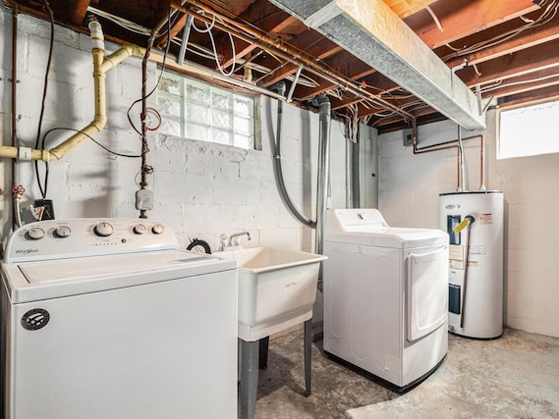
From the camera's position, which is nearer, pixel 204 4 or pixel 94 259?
pixel 94 259

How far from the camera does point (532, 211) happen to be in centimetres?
258

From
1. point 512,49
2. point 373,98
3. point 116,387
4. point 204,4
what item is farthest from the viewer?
point 373,98

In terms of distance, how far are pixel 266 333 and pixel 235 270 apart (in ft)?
1.75

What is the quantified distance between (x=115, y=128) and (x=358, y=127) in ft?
8.07

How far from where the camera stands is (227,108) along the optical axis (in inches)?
93.0

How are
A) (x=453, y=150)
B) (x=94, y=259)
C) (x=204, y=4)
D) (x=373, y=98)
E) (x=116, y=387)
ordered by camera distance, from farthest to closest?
(x=453, y=150) > (x=373, y=98) > (x=204, y=4) > (x=94, y=259) > (x=116, y=387)

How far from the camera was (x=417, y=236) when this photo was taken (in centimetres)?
190

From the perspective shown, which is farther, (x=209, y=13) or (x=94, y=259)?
(x=209, y=13)

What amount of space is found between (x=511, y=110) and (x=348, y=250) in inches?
87.2

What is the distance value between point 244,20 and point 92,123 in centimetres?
99

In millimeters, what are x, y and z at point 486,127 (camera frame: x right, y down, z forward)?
(1994, -792, 2782)

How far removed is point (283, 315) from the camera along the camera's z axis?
1634 millimetres

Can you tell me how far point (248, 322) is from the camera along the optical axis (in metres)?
1.49

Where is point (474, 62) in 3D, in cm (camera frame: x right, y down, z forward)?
(131, -99, 195)

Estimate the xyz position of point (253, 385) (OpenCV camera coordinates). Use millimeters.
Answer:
(-127, 887, 1485)

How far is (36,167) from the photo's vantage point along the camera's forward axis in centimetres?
150

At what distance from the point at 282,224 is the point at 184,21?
1.61m

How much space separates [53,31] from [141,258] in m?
1.27

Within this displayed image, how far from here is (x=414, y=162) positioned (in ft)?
10.8

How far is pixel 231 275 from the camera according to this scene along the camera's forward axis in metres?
1.21

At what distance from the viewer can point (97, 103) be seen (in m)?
1.54

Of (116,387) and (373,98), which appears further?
(373,98)
